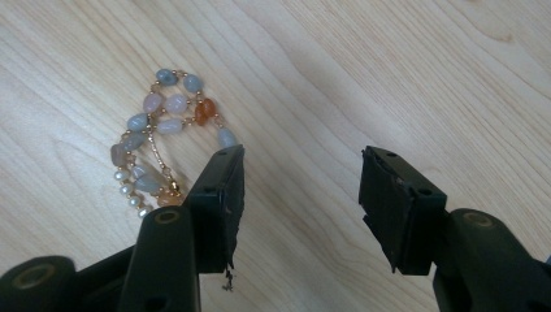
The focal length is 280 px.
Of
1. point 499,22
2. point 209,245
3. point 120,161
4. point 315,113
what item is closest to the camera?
point 209,245

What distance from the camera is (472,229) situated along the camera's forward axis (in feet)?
0.209

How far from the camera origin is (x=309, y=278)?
5.86 inches

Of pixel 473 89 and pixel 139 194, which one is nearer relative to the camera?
pixel 139 194

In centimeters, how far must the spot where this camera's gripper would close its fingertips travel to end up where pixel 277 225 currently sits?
4.7

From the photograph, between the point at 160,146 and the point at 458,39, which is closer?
the point at 160,146

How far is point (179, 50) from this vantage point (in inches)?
5.65

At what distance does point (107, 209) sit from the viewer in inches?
5.29

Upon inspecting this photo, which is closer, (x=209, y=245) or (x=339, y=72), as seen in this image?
(x=209, y=245)

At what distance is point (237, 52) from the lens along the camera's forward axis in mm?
148

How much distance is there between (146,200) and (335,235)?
0.099 meters

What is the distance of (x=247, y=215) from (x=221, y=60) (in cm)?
8.1

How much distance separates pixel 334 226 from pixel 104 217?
0.115 metres

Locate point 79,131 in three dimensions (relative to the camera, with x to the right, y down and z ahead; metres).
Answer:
(-0.093, -0.011, 0.134)

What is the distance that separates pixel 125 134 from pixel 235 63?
0.214 feet

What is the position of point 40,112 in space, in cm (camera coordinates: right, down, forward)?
(-11.0, -2.0, 13.2)

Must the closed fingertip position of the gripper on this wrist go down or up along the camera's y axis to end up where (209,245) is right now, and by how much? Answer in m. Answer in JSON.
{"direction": "down", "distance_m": 0.017}

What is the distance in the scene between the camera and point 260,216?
146 millimetres

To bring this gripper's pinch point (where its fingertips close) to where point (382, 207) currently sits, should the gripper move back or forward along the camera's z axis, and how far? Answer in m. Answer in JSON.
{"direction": "back", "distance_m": 0.026}

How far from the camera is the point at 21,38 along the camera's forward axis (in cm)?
13.2

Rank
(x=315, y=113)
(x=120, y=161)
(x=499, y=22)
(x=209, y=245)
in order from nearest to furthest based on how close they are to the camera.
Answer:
(x=209, y=245) < (x=120, y=161) < (x=315, y=113) < (x=499, y=22)

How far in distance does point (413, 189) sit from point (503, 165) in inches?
5.62

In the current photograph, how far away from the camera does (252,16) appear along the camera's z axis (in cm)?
15.0

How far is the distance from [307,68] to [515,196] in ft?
0.490

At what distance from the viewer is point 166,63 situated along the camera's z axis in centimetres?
14.2

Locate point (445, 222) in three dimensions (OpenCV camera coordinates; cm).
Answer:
(4.3, 1.7, 7.0)

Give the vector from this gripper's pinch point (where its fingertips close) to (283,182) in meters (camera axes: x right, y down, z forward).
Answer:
(-0.004, 0.008, 0.037)
